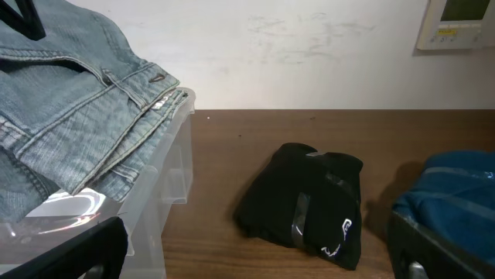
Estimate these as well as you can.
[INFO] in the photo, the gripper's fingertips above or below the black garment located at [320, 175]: below
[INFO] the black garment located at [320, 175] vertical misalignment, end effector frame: 0.098 metres down
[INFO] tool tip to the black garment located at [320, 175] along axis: 0.191 metres
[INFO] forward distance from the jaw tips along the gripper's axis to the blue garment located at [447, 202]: 0.142 metres
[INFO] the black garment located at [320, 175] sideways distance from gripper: 0.091 metres to the right
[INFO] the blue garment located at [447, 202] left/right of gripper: right
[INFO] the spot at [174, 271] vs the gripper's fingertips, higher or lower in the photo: lower
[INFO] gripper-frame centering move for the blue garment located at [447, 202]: 0.214 metres to the right; 0.101 metres down
